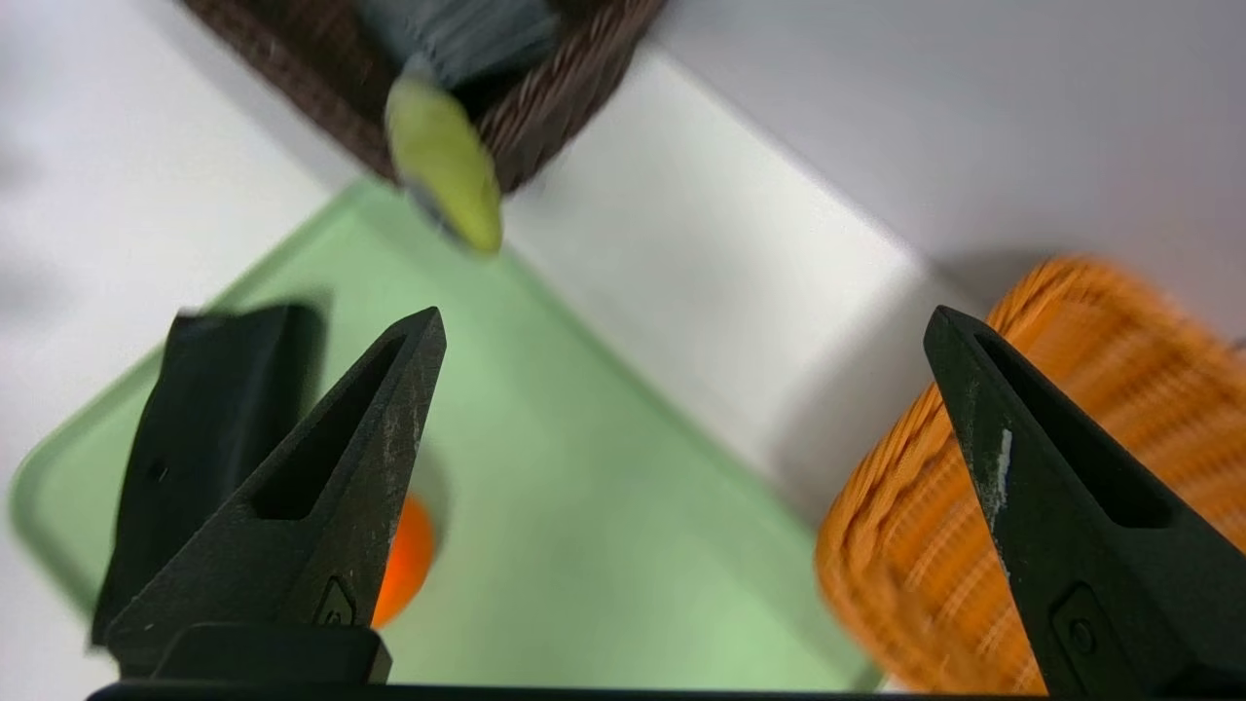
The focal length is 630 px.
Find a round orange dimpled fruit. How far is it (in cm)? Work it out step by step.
Pixel: (413, 546)
Opposite edges: (394, 617), (424, 508)
Span in pixels = √((424 - 394)² + (617 - 508)²) = 113 px
Physical span ≈ 4.6 cm
Depth = focal length · physical span / span in pixels = 630 · 4.6 / 113 = 25.6 cm
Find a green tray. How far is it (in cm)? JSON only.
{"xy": [620, 577], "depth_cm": 31.5}
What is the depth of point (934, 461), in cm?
32.4
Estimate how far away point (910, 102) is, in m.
0.30
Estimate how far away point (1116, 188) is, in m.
0.25
